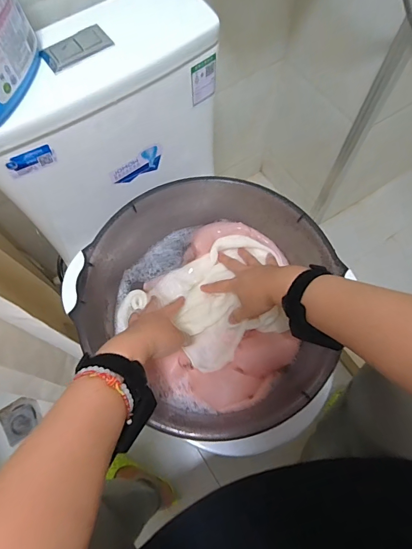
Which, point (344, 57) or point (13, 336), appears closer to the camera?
point (13, 336)

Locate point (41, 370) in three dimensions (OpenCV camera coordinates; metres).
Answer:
(-0.258, 0.151, 0.573)

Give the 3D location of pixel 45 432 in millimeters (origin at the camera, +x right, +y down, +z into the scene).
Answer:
(-119, 116, 271)

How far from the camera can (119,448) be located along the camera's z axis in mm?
357

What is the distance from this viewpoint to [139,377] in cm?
36.5

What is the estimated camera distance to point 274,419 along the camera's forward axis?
447 mm

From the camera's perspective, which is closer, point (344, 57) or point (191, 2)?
point (191, 2)

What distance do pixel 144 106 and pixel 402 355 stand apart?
53.1cm

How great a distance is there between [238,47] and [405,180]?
96.2cm

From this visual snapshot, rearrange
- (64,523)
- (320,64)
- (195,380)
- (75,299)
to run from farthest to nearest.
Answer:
(320,64), (195,380), (75,299), (64,523)

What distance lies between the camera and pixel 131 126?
0.632 metres

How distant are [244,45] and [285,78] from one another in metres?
0.184

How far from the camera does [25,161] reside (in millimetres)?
464

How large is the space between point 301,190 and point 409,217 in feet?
2.054

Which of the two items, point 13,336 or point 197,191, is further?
point 197,191

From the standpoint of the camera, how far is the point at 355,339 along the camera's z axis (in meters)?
0.350

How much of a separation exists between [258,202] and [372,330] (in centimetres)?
31.2

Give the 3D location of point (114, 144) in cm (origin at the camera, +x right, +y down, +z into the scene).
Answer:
(-16.2, -22.9, 65.1)

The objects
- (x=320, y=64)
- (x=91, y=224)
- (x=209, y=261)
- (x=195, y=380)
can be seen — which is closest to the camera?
(x=195, y=380)

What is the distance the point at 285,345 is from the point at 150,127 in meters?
0.427

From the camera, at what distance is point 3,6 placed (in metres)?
0.373

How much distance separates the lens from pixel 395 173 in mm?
1428

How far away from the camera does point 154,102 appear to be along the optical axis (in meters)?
0.607
